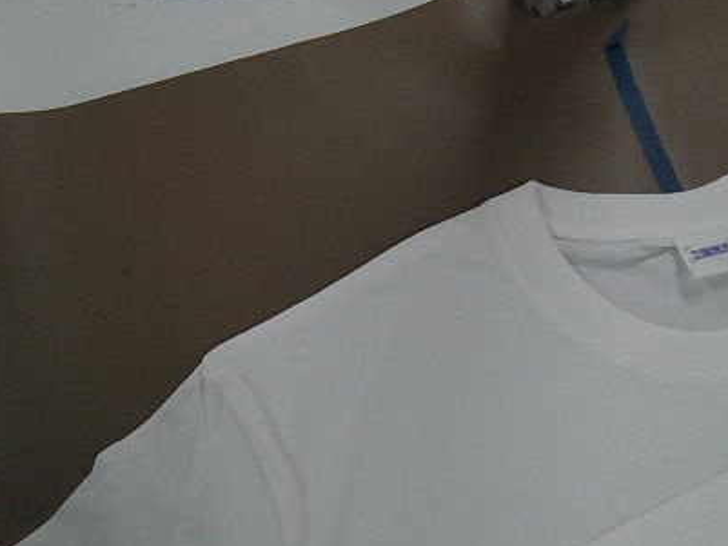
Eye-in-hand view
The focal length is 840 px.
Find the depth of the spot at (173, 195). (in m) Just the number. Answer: 0.454
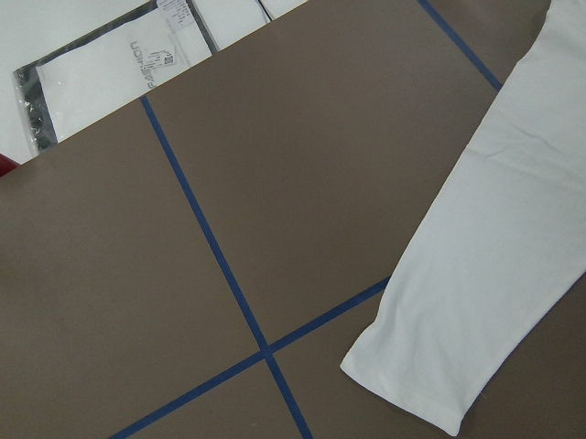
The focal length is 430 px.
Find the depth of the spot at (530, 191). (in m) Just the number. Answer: 0.482
